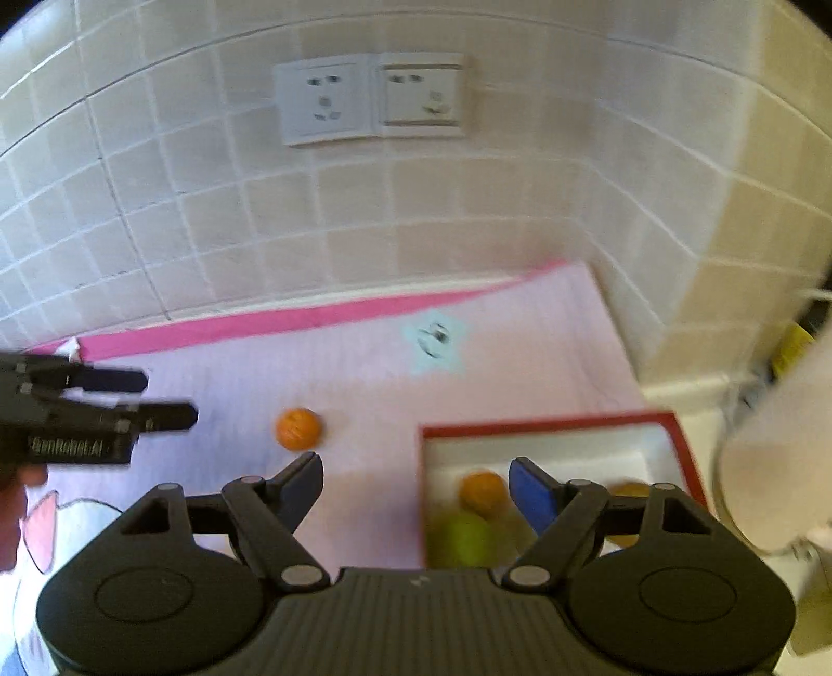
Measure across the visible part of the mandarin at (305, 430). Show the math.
Physical size ≈ 4.5 cm
Edge pixels: (274, 430), (324, 430)
Size in pixels = 324 - 274 = 50 px
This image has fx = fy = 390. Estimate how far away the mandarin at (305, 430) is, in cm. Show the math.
Depth = focal length · physical size / size in pixels = 390 · 4.5 / 50 = 35.1 cm
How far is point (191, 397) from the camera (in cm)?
37.1
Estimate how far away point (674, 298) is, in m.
0.27
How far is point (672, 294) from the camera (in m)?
0.28
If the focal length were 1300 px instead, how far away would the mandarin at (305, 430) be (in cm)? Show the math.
Depth = focal length · physical size / size in pixels = 1300 · 4.5 / 50 = 117.0 cm
